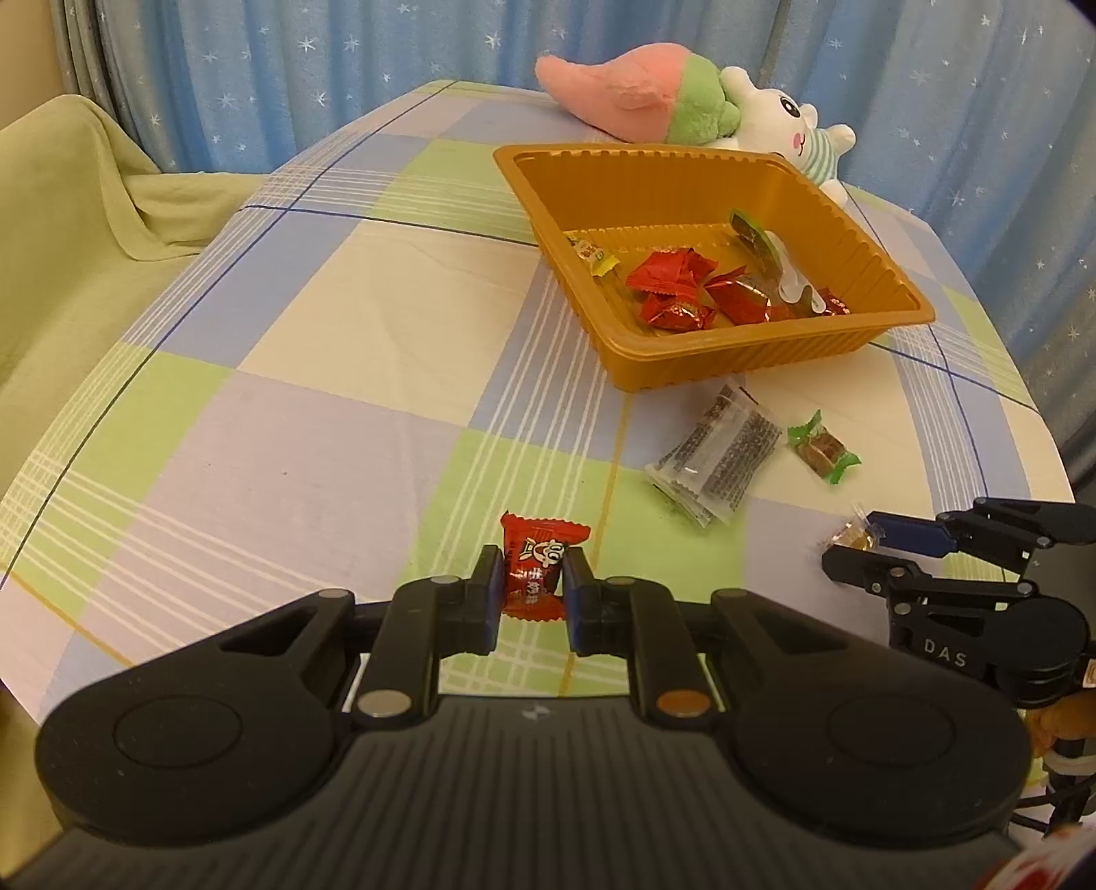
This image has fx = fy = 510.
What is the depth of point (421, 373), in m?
0.277
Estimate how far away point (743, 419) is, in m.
0.252
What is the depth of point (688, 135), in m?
0.454
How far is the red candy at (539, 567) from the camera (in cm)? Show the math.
Physical span ≈ 3.3 cm
Edges: (532, 620), (546, 519)
Span in pixels = sqrt((546 - 532)^2 + (620 - 519)^2) = 102 px
Distance = focal length * physical span / span in pixels = 510 * 3.3 / 102 = 16.5 cm
